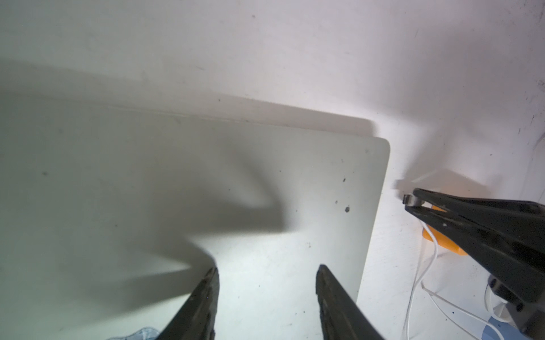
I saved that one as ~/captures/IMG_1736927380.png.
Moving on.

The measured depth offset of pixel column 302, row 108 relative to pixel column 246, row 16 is 2.1 cm.
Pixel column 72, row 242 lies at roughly 6.9 cm from the camera.
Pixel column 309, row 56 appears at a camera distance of 10.1 cm.
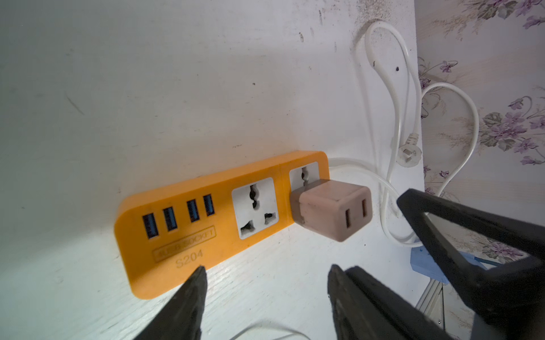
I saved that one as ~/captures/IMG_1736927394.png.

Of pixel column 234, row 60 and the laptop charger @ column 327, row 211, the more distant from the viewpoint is pixel column 234, row 60.
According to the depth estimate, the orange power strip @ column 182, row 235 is 10.8 cm from the camera.
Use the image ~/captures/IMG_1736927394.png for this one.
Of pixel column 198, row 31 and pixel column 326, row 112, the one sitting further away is pixel column 326, row 112.
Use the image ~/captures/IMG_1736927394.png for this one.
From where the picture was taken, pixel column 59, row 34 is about 9.9 cm away.
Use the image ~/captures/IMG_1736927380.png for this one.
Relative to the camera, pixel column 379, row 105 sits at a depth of 12.9 cm.
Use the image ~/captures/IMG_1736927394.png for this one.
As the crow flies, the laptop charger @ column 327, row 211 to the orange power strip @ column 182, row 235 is 8.8 cm.
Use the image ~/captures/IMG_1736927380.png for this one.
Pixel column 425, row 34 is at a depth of 13.3 cm.
